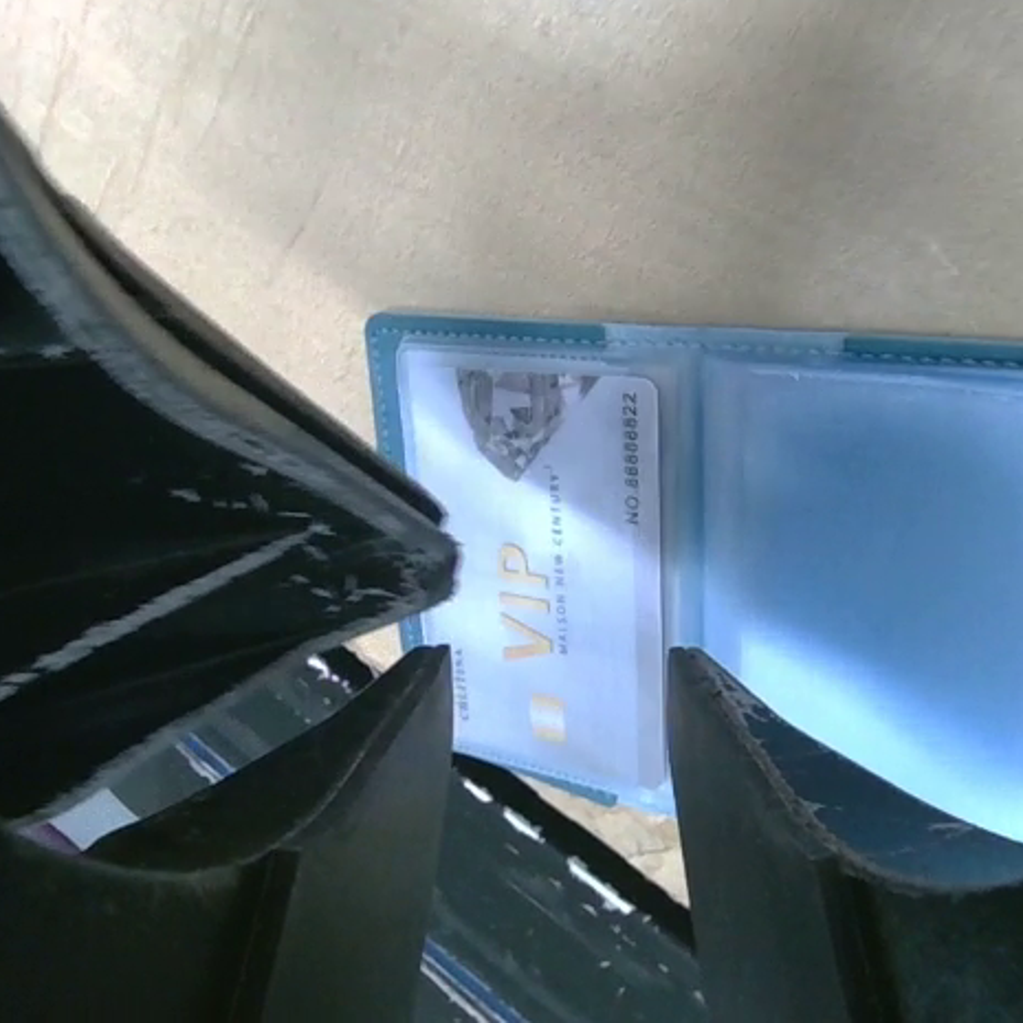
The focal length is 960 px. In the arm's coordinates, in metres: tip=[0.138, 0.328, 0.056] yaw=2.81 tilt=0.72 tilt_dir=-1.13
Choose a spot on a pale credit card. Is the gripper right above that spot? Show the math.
Pale credit card: pixel (553, 551)
Going straight down, the gripper lands at: (665, 592)
Gap right in the picture ≈ -0.023 m
Gap up in the picture ≈ 0.005 m
Picture right, in the arm's axes = (cos(yaw), sin(yaw)) = (cos(2.81), sin(2.81)) = (-0.946, 0.326)
Picture up, in the arm's axes = (-sin(yaw), cos(yaw)) = (-0.326, -0.946)
Move = gap right · picture right + gap up · picture up = -0.023 · (-0.946, 0.326) + 0.005 · (-0.326, -0.946) = (0.020, -0.012) m
Target = tip + move = (0.138, 0.328) + (0.020, -0.012) = (0.158, 0.316) m
Length of the move = √(0.020² + (-0.012)²) = 0.023 m
Lined up (within 0.02 m)? 0.023 ≥ 0.02, so no
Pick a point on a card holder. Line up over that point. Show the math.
Card holder: pixel (938, 562)
Going straight down, the gripper lands at: (665, 592)
Gap right in the picture ≈ 0.047 m
Gap up in the picture ≈ 0.016 m
Picture right, in the arm's axes = (cos(yaw), sin(yaw)) = (cos(2.81), sin(2.81)) = (-0.946, 0.326)
Picture up, in the arm's axes = (-sin(yaw), cos(yaw)) = (-0.326, -0.946)
Move = gap right · picture right + gap up · picture up = 0.047 · (-0.946, 0.326) + 0.016 · (-0.326, -0.946) = (-0.050, 0.000) m
Target = tip + move = (0.138, 0.328) + (-0.050, 0.000) = (0.088, 0.328) m
Length of the move = √((-0.050)² + 0.000²) = 0.050 m
Lined up to begin with (within 0.02 m)? 0.050 ≥ 0.02, so no
